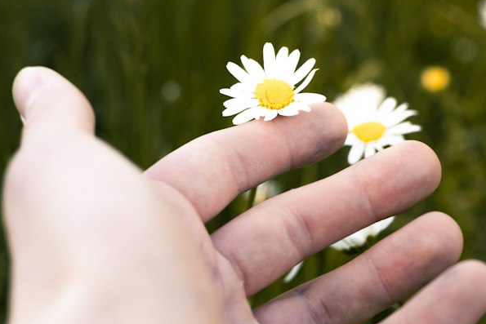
Estimate how far from the lens the spot at (x=100, y=249) is.

25.1 centimeters

depth from camera for the white daisy seen at (x=269, y=86)

30.2 centimeters

When you look at this photo, can you tell me which of the two, the spot at (x=225, y=177) or the spot at (x=129, y=256), is positioned farther away from the camera that took it?

the spot at (x=225, y=177)

Please report the distance between the lens and the spot at (x=95, y=316).

24.3 centimeters

Report the point-to-point distance between the spot at (x=100, y=249) and the white daisy seen at (x=269, y=86).

7.5 centimeters

